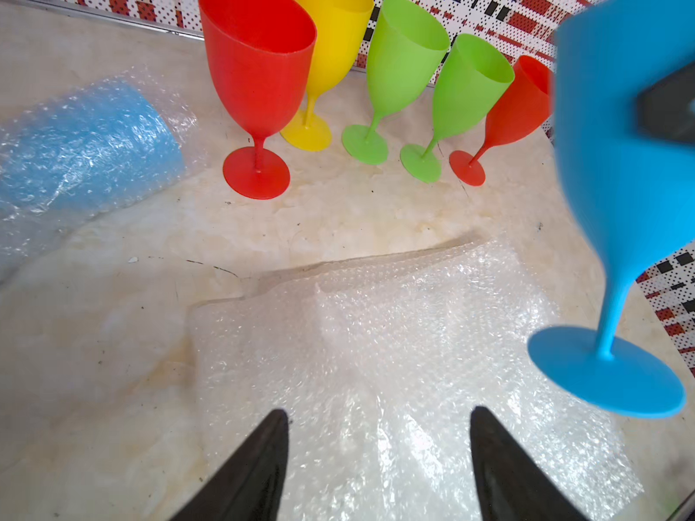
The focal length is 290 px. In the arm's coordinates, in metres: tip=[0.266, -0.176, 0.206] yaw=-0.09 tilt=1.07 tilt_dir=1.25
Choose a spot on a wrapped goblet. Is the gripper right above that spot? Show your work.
Wrapped goblet: pixel (78, 144)
Where the gripper would land: (291, 441)
Offset right in the image ≈ -0.191 m
Offset up in the image ≈ 0.174 m
Image right, in the arm's axes = (cos(yaw), sin(yaw)) = (cos(-0.09), sin(-0.09)) = (0.996, -0.090)
Image up, in the arm's axes = (-sin(yaw), cos(yaw)) = (0.090, 0.996)
Move = offset right * image right + offset up * image up = -0.191 * (0.996, -0.090) + 0.174 * (0.090, 0.996) = (-0.175, 0.190) m
Goal = tip + move = (0.266, -0.176) + (-0.175, 0.190) = (0.091, 0.014) m
Distance to move = sqrt((-0.175)^2 + 0.190^2) = 0.258 m
Lined up (within 0.02 m)? 0.258 >= 0.02, so no
